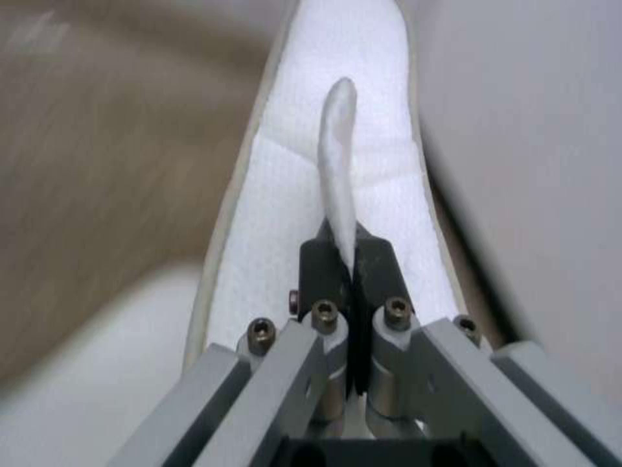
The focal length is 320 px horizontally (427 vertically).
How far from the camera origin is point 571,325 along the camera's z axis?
40.7cm

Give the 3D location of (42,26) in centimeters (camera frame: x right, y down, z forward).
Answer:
(-28.6, -16.6, 33.8)

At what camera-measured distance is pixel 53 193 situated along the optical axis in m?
0.262

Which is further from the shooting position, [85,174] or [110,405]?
[85,174]

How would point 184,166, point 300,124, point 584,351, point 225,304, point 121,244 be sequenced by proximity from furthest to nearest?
point 584,351 → point 184,166 → point 121,244 → point 300,124 → point 225,304

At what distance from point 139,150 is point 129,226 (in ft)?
0.229

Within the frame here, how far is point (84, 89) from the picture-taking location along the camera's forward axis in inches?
12.65

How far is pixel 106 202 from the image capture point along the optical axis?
0.275 m

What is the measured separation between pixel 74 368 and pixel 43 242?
3.25 inches

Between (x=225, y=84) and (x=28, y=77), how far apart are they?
194mm

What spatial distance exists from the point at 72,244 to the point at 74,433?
0.355 feet

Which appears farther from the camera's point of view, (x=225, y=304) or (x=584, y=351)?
(x=584, y=351)

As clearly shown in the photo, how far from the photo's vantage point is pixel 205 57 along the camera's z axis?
0.415m

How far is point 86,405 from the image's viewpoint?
20.9 cm

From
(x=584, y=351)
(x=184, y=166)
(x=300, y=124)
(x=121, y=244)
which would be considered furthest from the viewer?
(x=584, y=351)

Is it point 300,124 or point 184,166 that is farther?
point 184,166

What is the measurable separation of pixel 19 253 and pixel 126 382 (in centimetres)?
10.9

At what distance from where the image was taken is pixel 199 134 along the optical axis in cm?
35.0

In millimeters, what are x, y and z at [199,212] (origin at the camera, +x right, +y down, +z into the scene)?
(-106, -15, 306)

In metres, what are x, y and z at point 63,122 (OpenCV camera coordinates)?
(-0.231, -0.077, 0.295)

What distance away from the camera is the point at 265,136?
0.190 meters

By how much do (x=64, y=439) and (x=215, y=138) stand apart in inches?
9.56

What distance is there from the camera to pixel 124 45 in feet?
1.211
